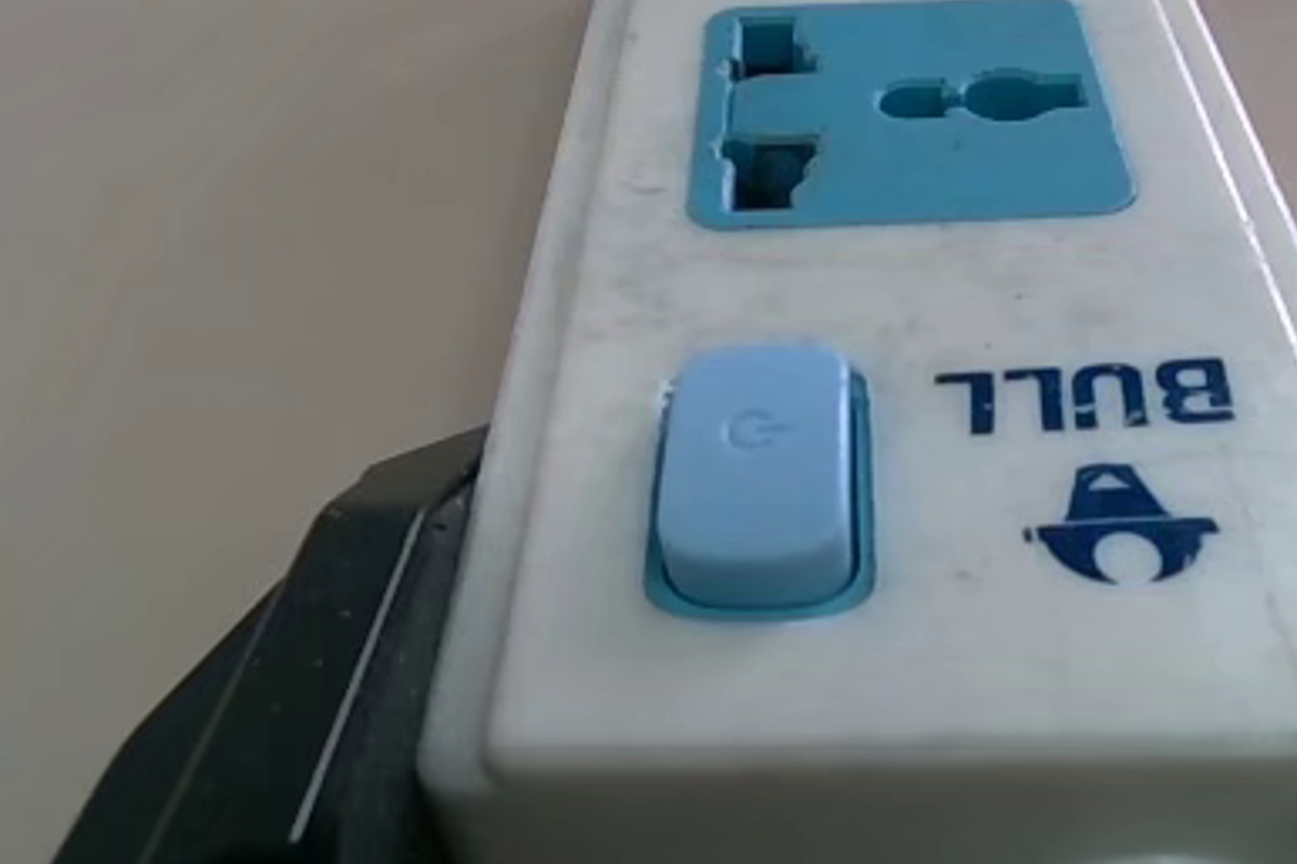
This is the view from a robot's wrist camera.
What's the switch's width? Answer: 1.0 centimetres
